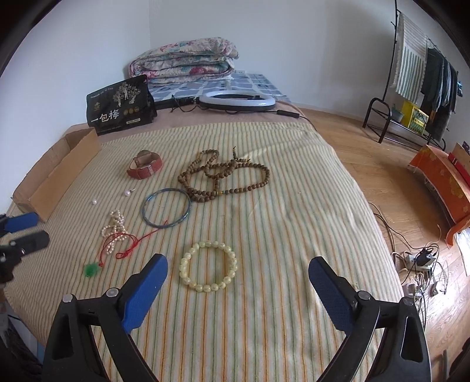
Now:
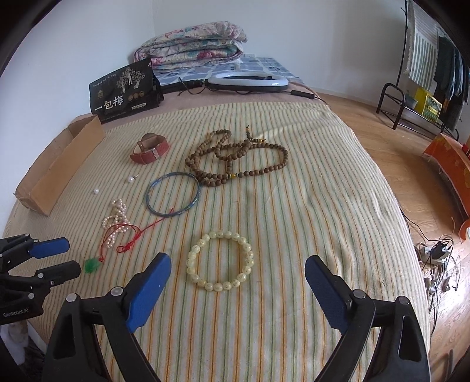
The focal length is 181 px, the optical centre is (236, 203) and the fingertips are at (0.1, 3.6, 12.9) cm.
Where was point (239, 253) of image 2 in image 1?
[224, 260]
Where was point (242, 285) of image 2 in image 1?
[228, 287]
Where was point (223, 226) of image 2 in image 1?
[210, 236]
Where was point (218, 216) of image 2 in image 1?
[207, 228]
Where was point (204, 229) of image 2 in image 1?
[194, 239]
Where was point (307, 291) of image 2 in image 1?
[284, 293]
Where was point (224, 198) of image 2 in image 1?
[212, 212]
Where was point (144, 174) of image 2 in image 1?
[139, 189]
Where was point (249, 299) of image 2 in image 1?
[234, 299]
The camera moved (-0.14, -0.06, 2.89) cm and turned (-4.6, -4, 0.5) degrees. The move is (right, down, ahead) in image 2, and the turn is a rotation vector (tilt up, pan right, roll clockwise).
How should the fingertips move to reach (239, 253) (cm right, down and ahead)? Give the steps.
Match in image 1: (224, 260)
Lens distortion: small
Without the rotation = (224, 260) rotated by (4.6, 4, -0.5) degrees = (237, 244)
Shift in y = 244 - 253 = -9 px, too small to triangulate
Depth ≈ 16.4 cm
Right of the camera ≈ 0.3 cm
Down from the camera ≈ 4.7 cm
From the fingertips = (right, down, depth) - fingertips = (0.3, 4.7, 16.4) - (0.1, 3.6, 12.9) = (0.2, 1.1, 3.5) cm
Would the fingertips close on that exact spot? no
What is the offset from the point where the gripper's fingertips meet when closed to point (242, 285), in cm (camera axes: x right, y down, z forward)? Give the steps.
Match in image 1: (228, 287)
Lens distortion: small
Without the rotation = (228, 287) rotated by (4.6, 4, -0.5) degrees = (241, 270)
Shift in y = 270 - 285 = -15 px
Pixels from centre = 270 - 203 = 67 px
Depth = (focal length * move down - pixels from centre * move ahead) / shift = (181 * (-0.06) - 67 * 2.89) / (-15) = (-10.86 - 193.63) / (-15) = -204.49 / (-15) = 13.6 cm
Right of the camera ≈ 0.5 cm
Down from the camera ≈ 6.7 cm
From the fingertips = (right, down, depth) - fingertips = (0.5, 6.7, 13.6) - (0.1, 3.6, 12.9) = (0.4, 3.1, 0.7) cm
Would the fingertips close on that exact spot? no
